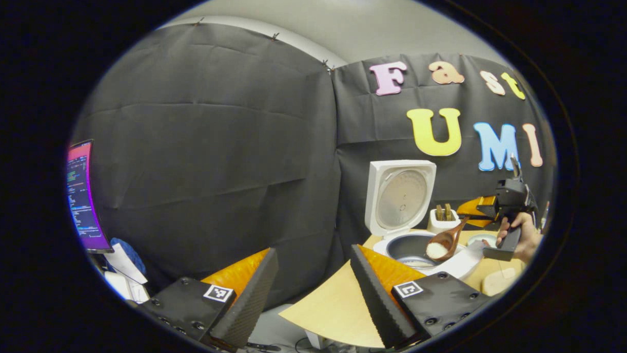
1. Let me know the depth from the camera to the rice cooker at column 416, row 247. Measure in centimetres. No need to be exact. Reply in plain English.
From where the picture was taken, the rice cooker at column 416, row 247 is about 47 cm away.
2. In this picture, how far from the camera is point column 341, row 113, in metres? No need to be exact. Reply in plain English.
The range from the camera to point column 341, row 113 is 1.22 m.
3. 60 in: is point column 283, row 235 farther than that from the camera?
No
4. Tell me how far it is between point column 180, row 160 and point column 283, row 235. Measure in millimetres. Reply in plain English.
The straight-line distance between point column 180, row 160 and point column 283, row 235 is 714 mm.
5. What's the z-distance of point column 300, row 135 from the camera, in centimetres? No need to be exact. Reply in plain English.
In camera coordinates, point column 300, row 135 has a depth of 97 cm.
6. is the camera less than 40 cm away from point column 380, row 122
No
